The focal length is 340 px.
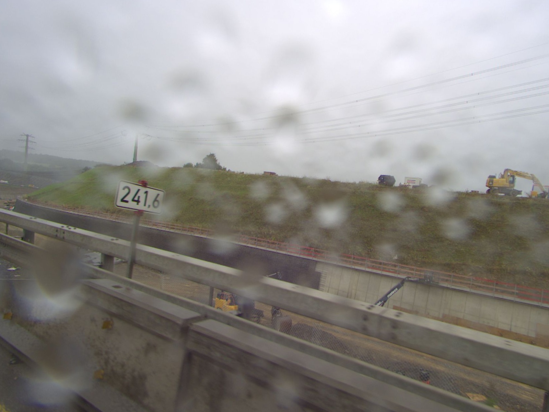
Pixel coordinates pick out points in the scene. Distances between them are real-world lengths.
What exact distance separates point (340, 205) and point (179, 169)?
2024 inches

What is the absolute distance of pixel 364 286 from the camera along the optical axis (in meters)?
37.9

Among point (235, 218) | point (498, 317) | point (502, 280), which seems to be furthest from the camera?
point (235, 218)

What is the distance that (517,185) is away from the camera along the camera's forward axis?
4732cm

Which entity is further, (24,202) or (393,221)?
(393,221)

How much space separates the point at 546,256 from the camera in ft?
110

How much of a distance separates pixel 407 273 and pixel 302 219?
21260 mm

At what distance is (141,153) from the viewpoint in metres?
3.45

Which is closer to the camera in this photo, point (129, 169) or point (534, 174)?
point (129, 169)

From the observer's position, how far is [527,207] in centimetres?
4094

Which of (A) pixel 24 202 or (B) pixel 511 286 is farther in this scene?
(B) pixel 511 286

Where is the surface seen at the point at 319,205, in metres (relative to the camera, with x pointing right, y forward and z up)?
(7.46, 55.67, 0.02)

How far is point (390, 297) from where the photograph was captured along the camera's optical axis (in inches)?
1412

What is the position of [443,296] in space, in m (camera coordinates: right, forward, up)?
(17.03, 32.91, -8.73)

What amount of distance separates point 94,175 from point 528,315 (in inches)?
1435

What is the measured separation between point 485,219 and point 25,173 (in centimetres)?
4773

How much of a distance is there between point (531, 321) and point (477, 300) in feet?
14.4

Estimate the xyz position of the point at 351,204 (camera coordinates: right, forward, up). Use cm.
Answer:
(1214, 5276, 23)

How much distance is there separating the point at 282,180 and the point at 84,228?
71.6m

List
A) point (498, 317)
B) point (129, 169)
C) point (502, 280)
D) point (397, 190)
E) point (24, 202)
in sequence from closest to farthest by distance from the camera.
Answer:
point (24, 202) < point (129, 169) < point (498, 317) < point (502, 280) < point (397, 190)

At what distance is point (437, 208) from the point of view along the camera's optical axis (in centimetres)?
4577

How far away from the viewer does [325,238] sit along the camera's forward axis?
155 feet

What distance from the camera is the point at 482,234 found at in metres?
39.1
